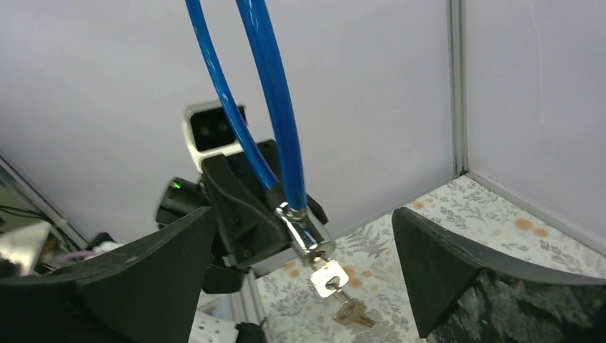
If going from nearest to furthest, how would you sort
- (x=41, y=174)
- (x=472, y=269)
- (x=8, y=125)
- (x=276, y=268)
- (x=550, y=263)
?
(x=472, y=269) < (x=8, y=125) < (x=41, y=174) < (x=550, y=263) < (x=276, y=268)

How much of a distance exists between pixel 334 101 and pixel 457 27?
0.353m

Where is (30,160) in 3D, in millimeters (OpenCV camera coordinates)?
(-533, -28, 591)

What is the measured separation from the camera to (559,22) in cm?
55.6

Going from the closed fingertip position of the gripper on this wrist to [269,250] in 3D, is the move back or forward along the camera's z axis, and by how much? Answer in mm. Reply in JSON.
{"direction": "forward", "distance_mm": 74}

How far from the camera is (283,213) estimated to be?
20.0 centimetres

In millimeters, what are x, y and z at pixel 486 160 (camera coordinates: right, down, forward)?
(516, -42, 878)

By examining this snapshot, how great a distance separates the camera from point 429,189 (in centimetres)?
98.6

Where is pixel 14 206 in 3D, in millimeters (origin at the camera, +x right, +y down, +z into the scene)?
(-576, 63, 604)

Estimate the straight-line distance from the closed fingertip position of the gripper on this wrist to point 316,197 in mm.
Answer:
723

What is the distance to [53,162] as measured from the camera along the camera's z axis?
607 millimetres

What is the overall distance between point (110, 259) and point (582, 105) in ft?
2.550

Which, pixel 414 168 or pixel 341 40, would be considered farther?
pixel 414 168

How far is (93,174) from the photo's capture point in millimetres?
642

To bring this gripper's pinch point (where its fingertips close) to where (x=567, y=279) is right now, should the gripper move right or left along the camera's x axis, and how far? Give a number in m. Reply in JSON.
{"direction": "right", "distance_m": 0.052}

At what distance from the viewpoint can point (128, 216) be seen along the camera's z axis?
27.93 inches

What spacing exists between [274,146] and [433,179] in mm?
824

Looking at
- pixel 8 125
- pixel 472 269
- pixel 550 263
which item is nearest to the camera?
pixel 472 269

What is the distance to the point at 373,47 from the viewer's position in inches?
28.49

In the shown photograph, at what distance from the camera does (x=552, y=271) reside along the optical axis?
0.239ft

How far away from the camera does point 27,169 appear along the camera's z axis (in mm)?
596

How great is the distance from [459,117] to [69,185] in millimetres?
985

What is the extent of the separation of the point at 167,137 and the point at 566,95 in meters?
0.812

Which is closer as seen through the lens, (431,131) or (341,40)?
(341,40)

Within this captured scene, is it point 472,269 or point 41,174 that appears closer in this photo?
point 472,269

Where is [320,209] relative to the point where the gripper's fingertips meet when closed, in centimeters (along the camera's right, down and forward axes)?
(1.1, 0.6, 6.5)

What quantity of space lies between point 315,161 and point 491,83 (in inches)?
18.59
